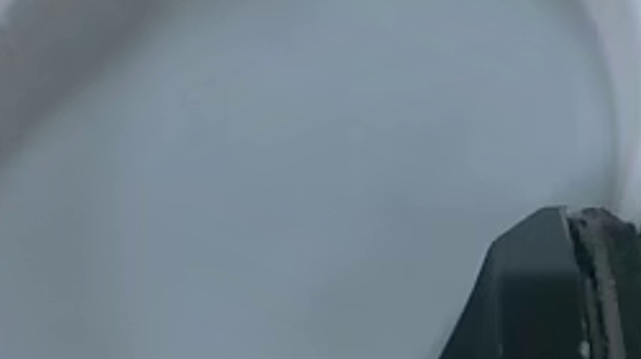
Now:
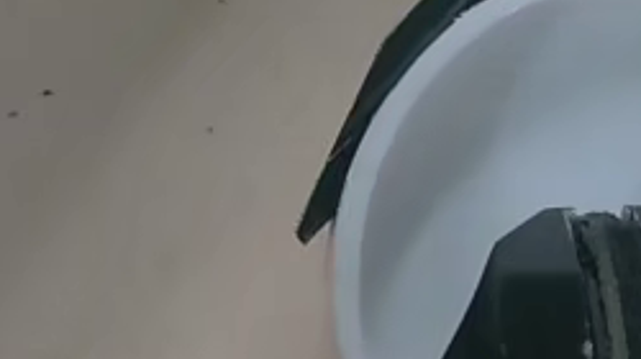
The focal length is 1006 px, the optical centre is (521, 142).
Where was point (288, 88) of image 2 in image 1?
out of view
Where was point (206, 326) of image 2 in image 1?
out of view
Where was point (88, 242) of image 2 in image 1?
out of view
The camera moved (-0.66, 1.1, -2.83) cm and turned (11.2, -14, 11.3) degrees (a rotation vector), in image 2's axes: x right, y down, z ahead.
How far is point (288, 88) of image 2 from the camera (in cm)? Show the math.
Match in image 1: out of view, so can't triangulate
Depth by eye: about 25.8 cm
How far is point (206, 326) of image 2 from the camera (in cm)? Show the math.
Match in image 1: out of view, so can't triangulate
Depth by eye: about 25.1 cm
